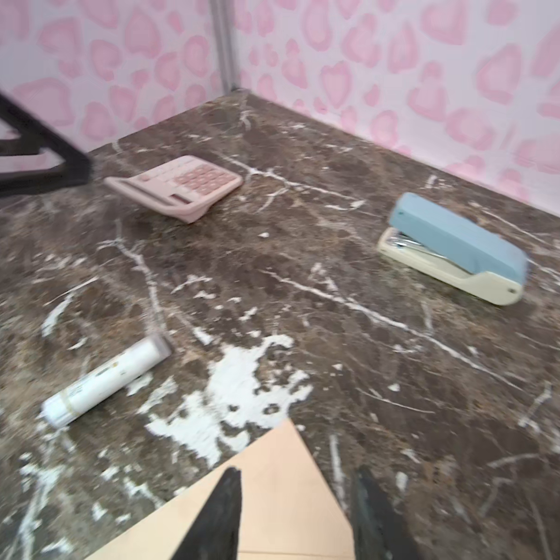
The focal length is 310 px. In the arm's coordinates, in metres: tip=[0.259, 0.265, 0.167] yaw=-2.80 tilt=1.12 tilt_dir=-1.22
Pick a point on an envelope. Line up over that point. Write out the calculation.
Envelope: at (275, 489)
Spot straight below the gripper: (294, 504)
Error right in the picture ~ -0.014 m
Error up in the picture ~ 0.009 m
Picture right, in the arm's axes = (cos(yaw), sin(yaw)) = (cos(-2.80), sin(-2.80)) = (-0.942, -0.335)
Picture up, in the arm's axes = (-sin(yaw), cos(yaw)) = (0.335, -0.942)
Move = error right * picture right + error up * picture up = -0.014 * (-0.942, -0.335) + 0.009 * (0.335, -0.942) = (0.016, -0.004) m
New position = tip + move = (0.259, 0.265) + (0.016, -0.004) = (0.275, 0.261) m
Distance to move = sqrt(0.016**2 + (-0.004)**2) = 0.016 m
Already lined up (within 0.02 m)? 0.016 < 0.02, so yes
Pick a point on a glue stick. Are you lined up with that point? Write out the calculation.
Glue stick: at (106, 383)
Spot straight below the gripper: (294, 504)
Error right in the picture ~ -0.158 m
Error up in the picture ~ 0.079 m
Picture right, in the arm's axes = (cos(yaw), sin(yaw)) = (cos(-2.80), sin(-2.80)) = (-0.942, -0.335)
Picture up, in the arm's axes = (-sin(yaw), cos(yaw)) = (0.335, -0.942)
Move = error right * picture right + error up * picture up = -0.158 * (-0.942, -0.335) + 0.079 * (0.335, -0.942) = (0.175, -0.021) m
New position = tip + move = (0.259, 0.265) + (0.175, -0.021) = (0.434, 0.244) m
Distance to move = sqrt(0.175**2 + (-0.021)**2) = 0.176 m
Lined up (within 0.02 m)? 0.176 >= 0.02, so no
